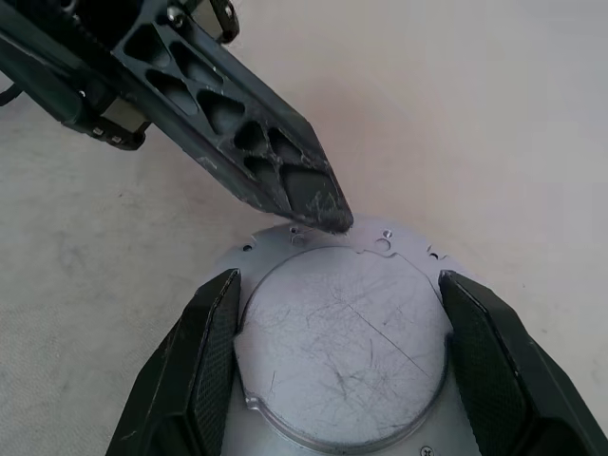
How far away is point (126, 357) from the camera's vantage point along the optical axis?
118mm

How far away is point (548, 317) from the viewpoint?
12.6cm

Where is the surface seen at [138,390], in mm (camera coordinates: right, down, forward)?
(-29, 29, 66)

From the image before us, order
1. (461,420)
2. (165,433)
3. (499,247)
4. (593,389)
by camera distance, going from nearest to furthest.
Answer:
(165,433) < (461,420) < (593,389) < (499,247)

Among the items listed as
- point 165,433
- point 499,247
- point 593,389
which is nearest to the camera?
point 165,433

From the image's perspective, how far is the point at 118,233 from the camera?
147 mm

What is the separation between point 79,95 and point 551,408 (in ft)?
0.39

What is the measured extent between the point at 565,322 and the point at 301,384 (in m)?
0.10

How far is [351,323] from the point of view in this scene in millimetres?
98

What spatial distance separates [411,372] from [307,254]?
4.2cm

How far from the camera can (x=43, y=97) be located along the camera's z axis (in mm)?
88

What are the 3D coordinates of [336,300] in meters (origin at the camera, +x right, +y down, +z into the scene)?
(0.010, 0.020, 0.102)

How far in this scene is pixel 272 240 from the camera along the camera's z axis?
0.380 feet

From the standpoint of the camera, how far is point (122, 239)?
0.478 feet

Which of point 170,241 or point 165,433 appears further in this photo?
point 170,241

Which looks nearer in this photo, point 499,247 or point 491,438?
point 491,438

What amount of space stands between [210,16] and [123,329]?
102mm

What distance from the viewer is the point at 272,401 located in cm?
8.6

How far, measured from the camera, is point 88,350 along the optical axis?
11.9 cm

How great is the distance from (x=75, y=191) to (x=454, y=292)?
15.3cm

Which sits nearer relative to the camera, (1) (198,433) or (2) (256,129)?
(1) (198,433)

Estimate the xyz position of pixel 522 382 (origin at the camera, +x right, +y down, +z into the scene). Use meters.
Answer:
(0.039, 0.027, 0.066)
